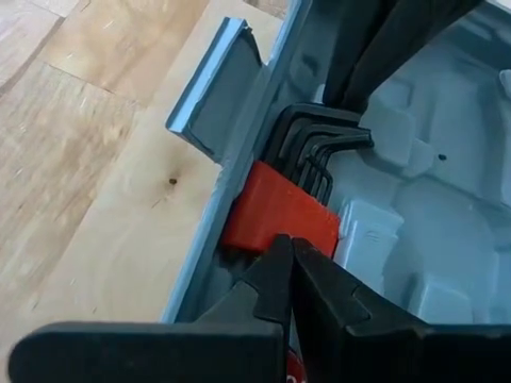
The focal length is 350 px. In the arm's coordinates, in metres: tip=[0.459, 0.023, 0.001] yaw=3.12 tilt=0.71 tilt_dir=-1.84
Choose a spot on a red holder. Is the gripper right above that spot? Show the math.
Red holder: pixel (280, 217)
Spot straight below the gripper: (275, 261)
Error right in the picture: about 0.000 m
Error up in the picture: about 0.013 m
Picture right, in the arm's axes = (cos(yaw), sin(yaw)) = (cos(3.12), sin(3.12)) = (-1.000, 0.022)
Picture up, in the arm's axes = (-sin(yaw), cos(yaw)) = (-0.022, -1.000)
Move = error right * picture right + error up * picture up = 0.000 * (-1.000, 0.022) + 0.013 * (-0.022, -1.000) = (0.000, -0.013) m
Goal = tip + move = (0.459, 0.023) + (0.000, -0.013) = (0.459, 0.010) m
Length of the move = sqrt(0.000^2 + (-0.013)^2) = 0.013 m
Lined up (within 0.02 m)? 0.013 < 0.02, so yes
